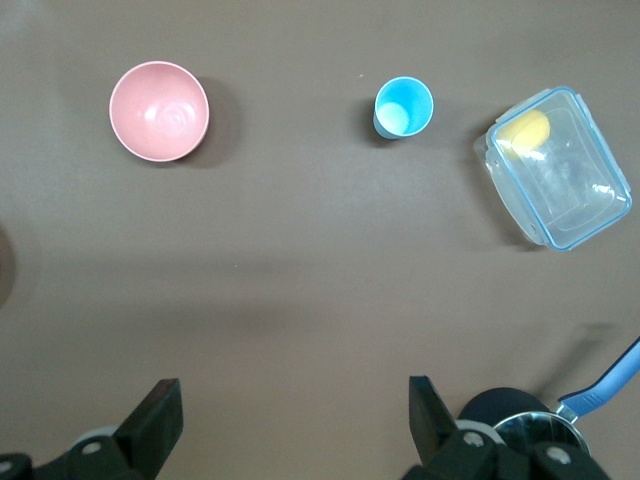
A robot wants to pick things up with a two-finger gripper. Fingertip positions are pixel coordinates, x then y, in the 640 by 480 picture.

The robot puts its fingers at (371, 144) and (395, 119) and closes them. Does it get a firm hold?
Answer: Yes

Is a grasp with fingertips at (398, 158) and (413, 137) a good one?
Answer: No

